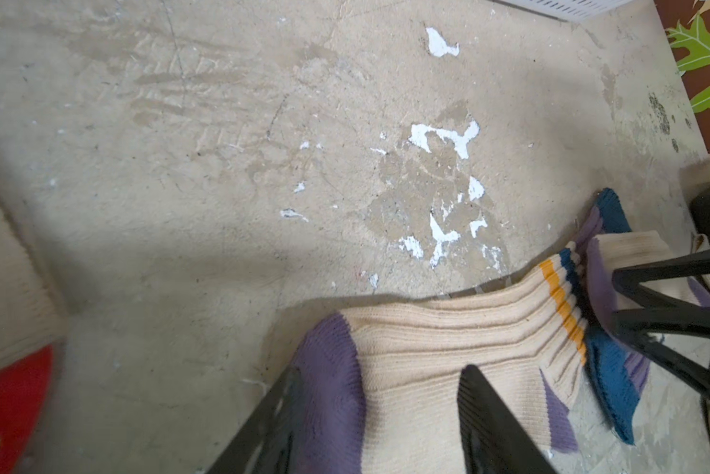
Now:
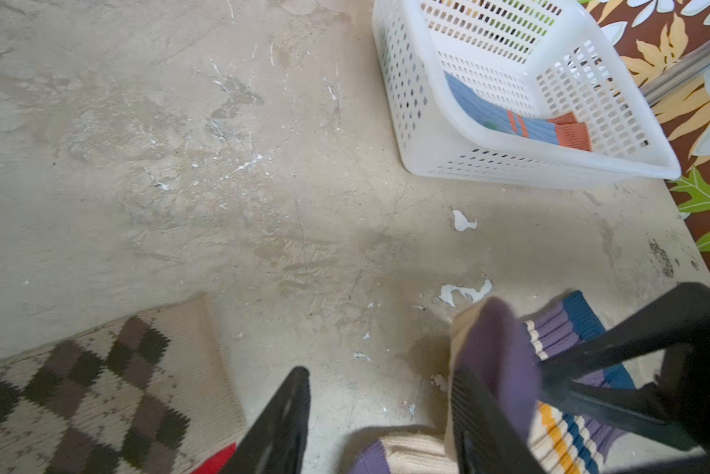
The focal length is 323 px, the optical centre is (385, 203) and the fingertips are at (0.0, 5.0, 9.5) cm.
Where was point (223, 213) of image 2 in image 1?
out of view
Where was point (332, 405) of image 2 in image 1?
[247, 282]
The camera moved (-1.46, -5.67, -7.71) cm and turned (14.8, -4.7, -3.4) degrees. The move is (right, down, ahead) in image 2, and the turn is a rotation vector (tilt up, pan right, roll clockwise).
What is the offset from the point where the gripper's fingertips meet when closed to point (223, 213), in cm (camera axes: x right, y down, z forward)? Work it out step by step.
Match in image 1: out of view, so can't triangulate
Estimated depth: about 21.3 cm
Right of the camera = (x - centre x) * depth / focal length = (223 - 385) * 21.3 / 323 = -10.7 cm
Down from the camera = (y - centre y) * depth / focal length = (213 - 203) * 21.3 / 323 = 0.7 cm
Offset = (right, down, depth) - fingertips = (-10.7, 0.7, 21.3) - (0.0, 5.0, 9.5) = (-10.7, -4.3, 11.8) cm
Would the fingertips close on that exact spot? no
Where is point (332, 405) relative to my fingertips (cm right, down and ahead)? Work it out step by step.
Match in image 1: (247, 282)
Lens distortion: small
Without the rotation = (247, 282) rotated by (-14.8, 4.7, 3.4) degrees = (258, 366)
Disparity in x = 258 - 332 = -74 px
Pixels from centre = 258 - 385 = -127 px
Depth = (focal length * move right - pixels from centre * move ahead) / disparity = (323 * (-1.46) - (-127) * (-7.71)) / (-74) = (-471.58 - 979.17) / (-74) = -1450.75 / (-74) = 19.6 cm
Right of the camera: about -3.2 cm
Down from the camera: about 11.5 cm
Offset = (right, down, depth) - fingertips = (-3.2, 11.5, 19.6) - (0.0, 5.0, 9.5) = (-3.2, 6.5, 10.1) cm
Would the fingertips close on that exact spot? no
